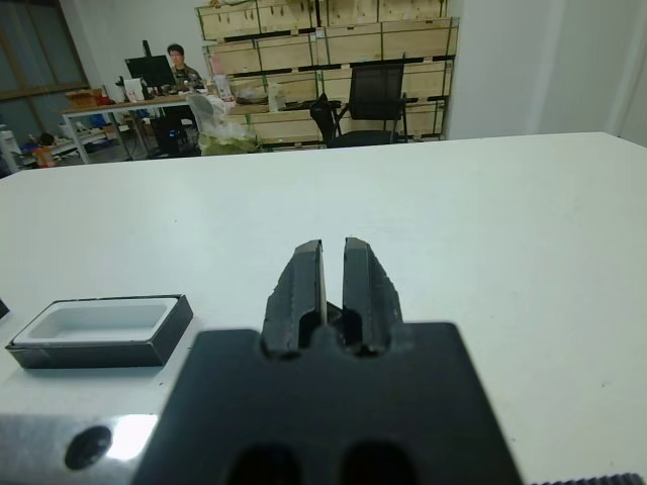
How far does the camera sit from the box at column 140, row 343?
Approx. 18.7 centimeters.
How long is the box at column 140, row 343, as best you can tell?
Approx. 11.1 centimeters.
